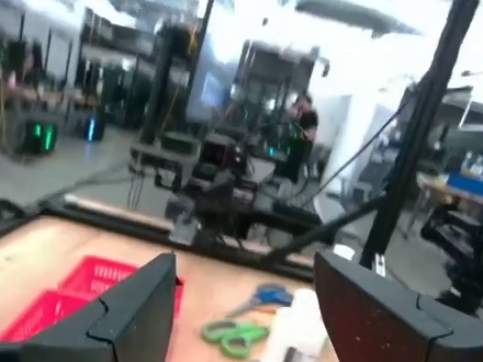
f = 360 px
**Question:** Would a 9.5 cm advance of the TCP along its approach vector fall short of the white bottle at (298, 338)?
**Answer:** yep

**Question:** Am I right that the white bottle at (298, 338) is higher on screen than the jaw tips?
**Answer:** Nope.

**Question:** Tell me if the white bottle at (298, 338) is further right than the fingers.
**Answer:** yep

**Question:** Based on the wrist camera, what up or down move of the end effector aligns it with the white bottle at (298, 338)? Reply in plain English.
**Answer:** Approximately 17 cm down.

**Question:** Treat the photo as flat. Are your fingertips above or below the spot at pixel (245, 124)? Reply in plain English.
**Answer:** The fingertips appear below the spot at pixel (245, 124) in the photo.

